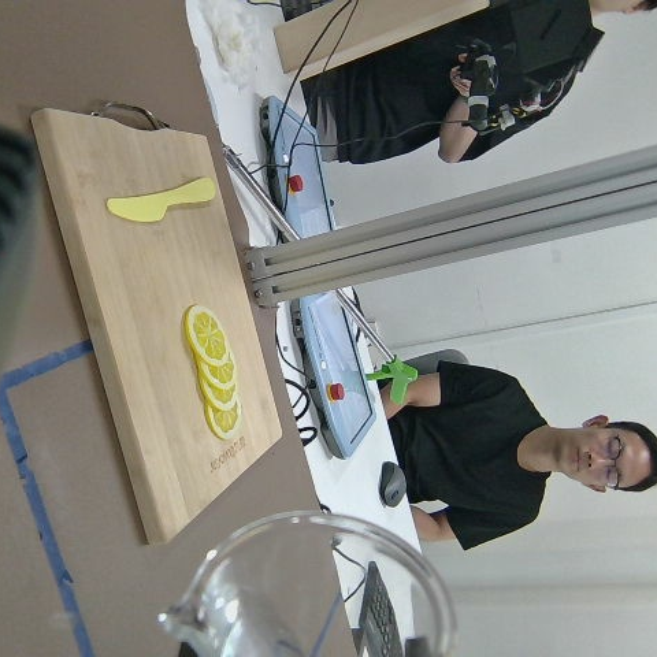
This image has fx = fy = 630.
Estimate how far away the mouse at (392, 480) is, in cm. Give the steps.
Real size ~ 8.8 cm
Endpoints: (392, 463), (392, 505)
Size in pixels = 505 - 463 = 42 px
Depth = focal length * real size / size in pixels = 630 * 8.8 / 42 = 132.0 cm
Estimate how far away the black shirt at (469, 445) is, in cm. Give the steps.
Real size ~ 40.1 cm
Endpoints: (428, 408), (538, 508)
Size in pixels = sqrt((538 - 428)**2 + (508 - 408)**2) = 149 px
Depth = focal length * real size / size in pixels = 630 * 40.1 / 149 = 169.6 cm
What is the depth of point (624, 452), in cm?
156.1
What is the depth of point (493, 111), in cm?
129.3
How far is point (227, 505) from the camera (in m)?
0.590
